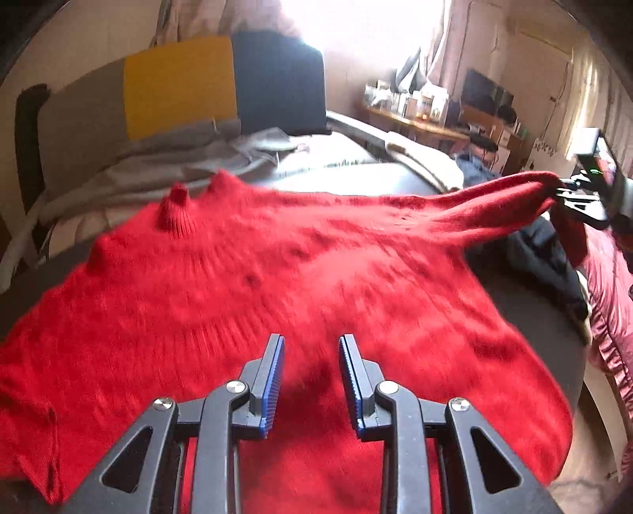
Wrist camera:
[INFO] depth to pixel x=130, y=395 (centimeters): 12.1
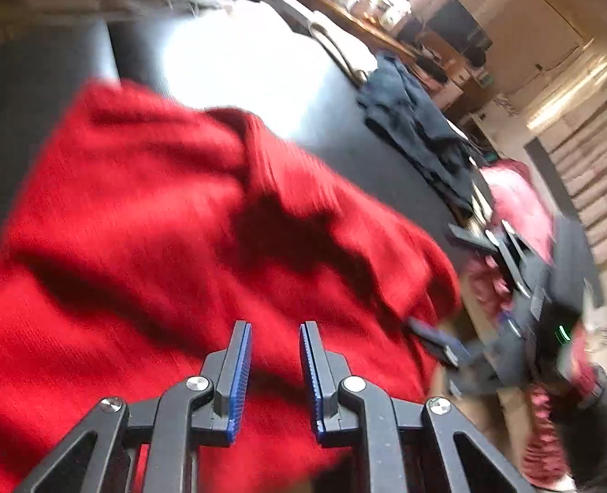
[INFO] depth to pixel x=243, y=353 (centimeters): 9.5
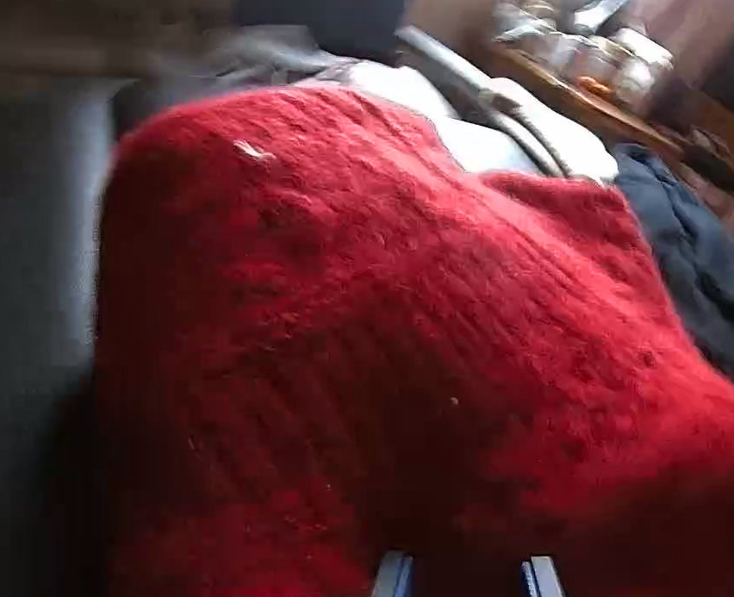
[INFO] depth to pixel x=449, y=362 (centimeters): 11.9
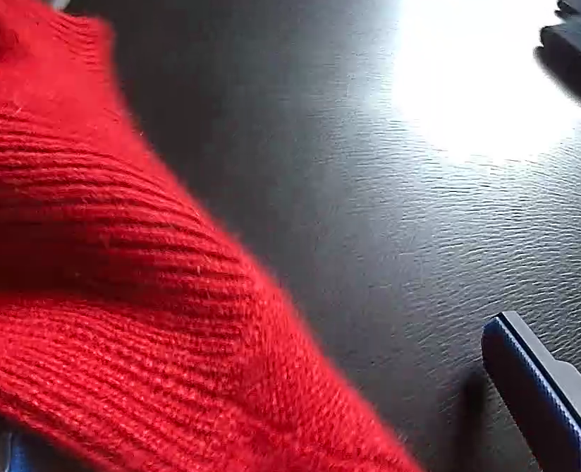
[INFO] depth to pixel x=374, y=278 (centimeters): 14.8
